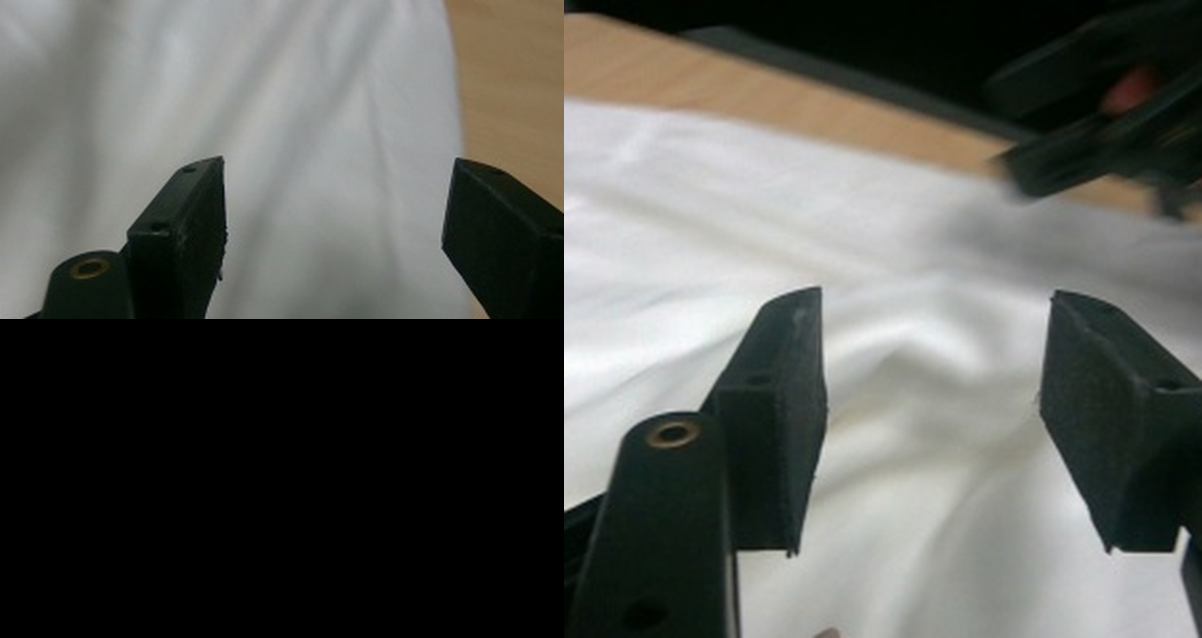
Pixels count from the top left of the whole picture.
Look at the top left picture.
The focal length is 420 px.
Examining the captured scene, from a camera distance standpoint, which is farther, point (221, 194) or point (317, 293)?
point (317, 293)

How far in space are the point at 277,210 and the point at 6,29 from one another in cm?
19.6

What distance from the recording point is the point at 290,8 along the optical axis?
275 mm

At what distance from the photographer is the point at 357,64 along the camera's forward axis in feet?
0.792

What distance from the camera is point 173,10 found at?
265 millimetres

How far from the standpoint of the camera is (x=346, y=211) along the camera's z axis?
0.180 metres

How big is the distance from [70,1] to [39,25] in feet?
0.088

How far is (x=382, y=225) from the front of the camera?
0.177m

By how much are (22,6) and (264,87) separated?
16.0cm

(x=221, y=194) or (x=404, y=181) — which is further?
(x=404, y=181)

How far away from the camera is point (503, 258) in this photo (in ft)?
0.255

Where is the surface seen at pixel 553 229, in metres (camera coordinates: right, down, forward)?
(0.047, 0.012, 0.069)

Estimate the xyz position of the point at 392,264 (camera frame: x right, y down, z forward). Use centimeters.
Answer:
(4.5, 4.3, 16.7)

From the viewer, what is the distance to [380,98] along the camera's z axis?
0.735ft

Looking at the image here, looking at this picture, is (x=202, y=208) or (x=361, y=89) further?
(x=361, y=89)

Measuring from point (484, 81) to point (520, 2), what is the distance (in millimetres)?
102

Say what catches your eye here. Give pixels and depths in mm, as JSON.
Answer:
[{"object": "cloth", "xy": [179, 56], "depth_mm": 239}]

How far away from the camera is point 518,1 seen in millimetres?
296
